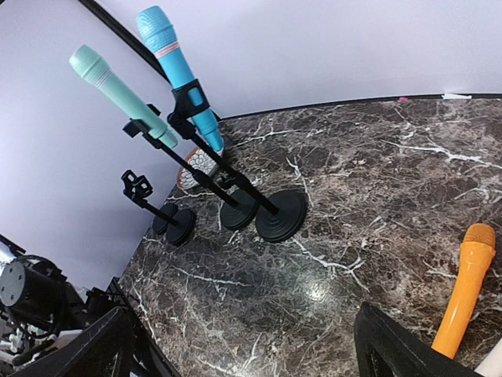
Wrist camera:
**Question:** If you covered the half of the photo that does show the teal microphone seen at (88, 63), which half would stay visible, right or left?
**Answer:** right

**Question:** For the orange microphone seen at (445, 345) and the teal microphone seen at (88, 63) to be equally far from the camera by moving only the teal microphone seen at (88, 63), should the teal microphone seen at (88, 63) go away from the camera or toward the camera?
**Answer:** toward the camera

**Question:** In a y-up frame laid over the photo, is the y component of the offset vector from the orange microphone seen at (445, 345) toward the teal microphone seen at (88, 63) positive or negative?
**Answer:** positive

**Question:** Turning the photo 90 degrees so its right edge becomes the bottom, would the orange microphone seen at (445, 345) be above or below the gripper?
**Answer:** below

**Question:** Along the image's horizontal, which way should someone push the orange microphone seen at (445, 345) to move it toward the teal microphone seen at (88, 63), left or right?
**Answer:** left

